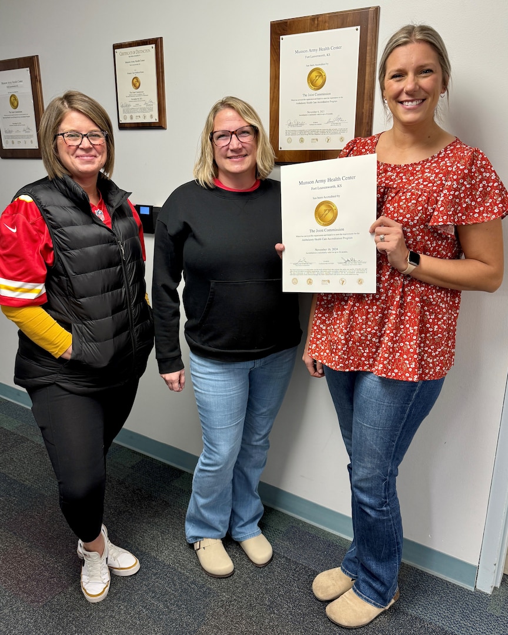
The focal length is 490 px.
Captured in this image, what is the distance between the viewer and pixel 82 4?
2154mm

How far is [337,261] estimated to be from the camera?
4.38 feet

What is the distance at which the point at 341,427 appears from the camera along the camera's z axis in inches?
63.6

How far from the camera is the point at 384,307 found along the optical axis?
1.33 meters

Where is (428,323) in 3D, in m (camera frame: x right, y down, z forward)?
(0.47, 0.01, 1.30)

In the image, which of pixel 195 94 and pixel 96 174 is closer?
pixel 96 174

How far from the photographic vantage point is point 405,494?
5.96 ft

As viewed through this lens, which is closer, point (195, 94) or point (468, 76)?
point (468, 76)

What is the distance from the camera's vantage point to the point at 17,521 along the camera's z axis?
2072 mm

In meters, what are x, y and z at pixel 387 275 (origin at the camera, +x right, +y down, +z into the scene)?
(0.36, -0.11, 1.31)

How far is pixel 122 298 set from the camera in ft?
5.11

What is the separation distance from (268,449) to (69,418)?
0.81 metres

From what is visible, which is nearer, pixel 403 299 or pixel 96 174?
pixel 403 299

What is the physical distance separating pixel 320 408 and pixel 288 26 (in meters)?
1.36

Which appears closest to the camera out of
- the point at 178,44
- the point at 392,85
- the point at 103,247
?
the point at 392,85

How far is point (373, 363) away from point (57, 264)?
37.3 inches

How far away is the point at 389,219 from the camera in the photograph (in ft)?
4.05

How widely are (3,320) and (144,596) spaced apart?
2033 millimetres

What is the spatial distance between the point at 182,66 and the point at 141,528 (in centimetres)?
187

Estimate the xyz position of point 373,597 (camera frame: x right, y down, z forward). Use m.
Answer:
(0.39, 0.91, 1.59)

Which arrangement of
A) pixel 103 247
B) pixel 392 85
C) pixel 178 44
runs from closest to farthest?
1. pixel 392 85
2. pixel 103 247
3. pixel 178 44

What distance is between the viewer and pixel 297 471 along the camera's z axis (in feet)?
6.77

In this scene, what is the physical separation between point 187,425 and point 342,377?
1106 mm
